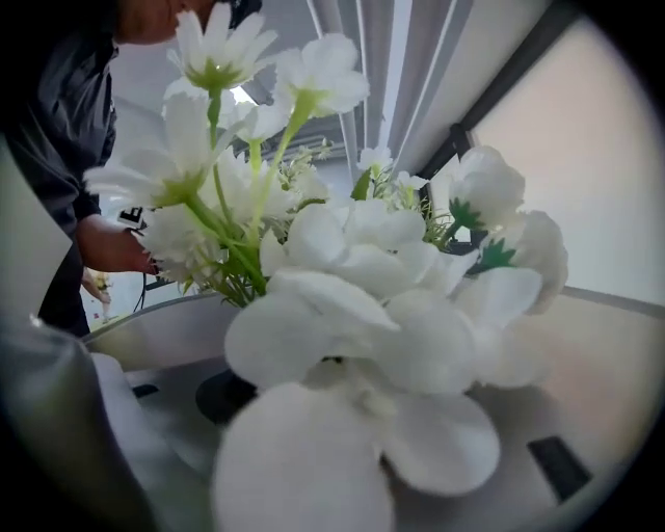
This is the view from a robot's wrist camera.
* **front-most of pixel 340,129, pixel 422,148:** pixel 422,148
* **front-most of pixel 320,137, pixel 452,147:** pixel 452,147
* **front-most of pixel 266,156, pixel 420,166:** pixel 420,166
* **pixel 298,134 distance to camera:** 7.4 feet
* **pixel 422,148–pixel 340,129 distance:** 6.2 feet
* **estimated 3D distance, pixel 320,137 to pixel 420,166:** 6.0 feet
